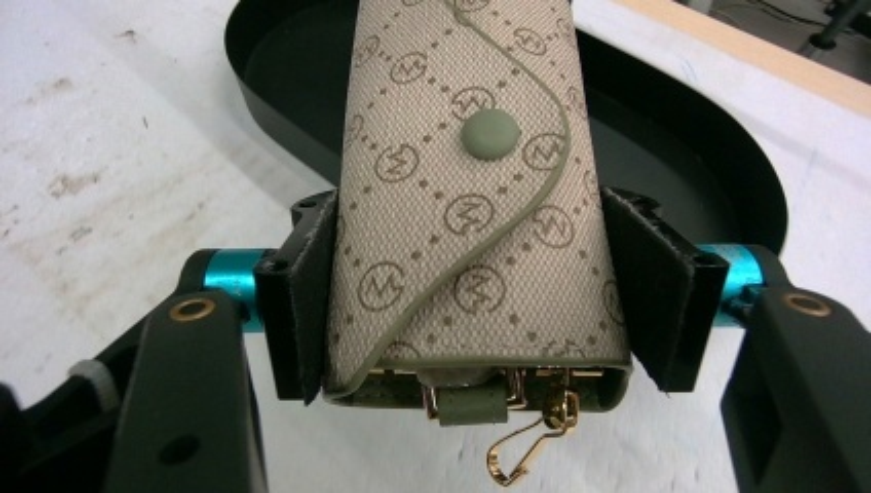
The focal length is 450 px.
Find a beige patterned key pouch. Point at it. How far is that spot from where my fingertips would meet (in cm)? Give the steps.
Where the fingertips would meet: pixel (470, 272), depth ≈ 11.2 cm
Beige patterned key pouch: pixel (475, 305), depth ≈ 8.8 cm
Ahead = object depth − fingertip depth = 8.8 − 11.2 = -2.4 cm
Right of the fingertips ≈ -0.1 cm
Down from the fingertips ≈ 0.5 cm
Distance = √(ahead² + right² + down²) = √((-2.4)² + (-0.1)² + 0.5²) = 2.5 cm
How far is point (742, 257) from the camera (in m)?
0.083
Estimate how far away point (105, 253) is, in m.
0.191
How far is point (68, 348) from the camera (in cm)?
17.0
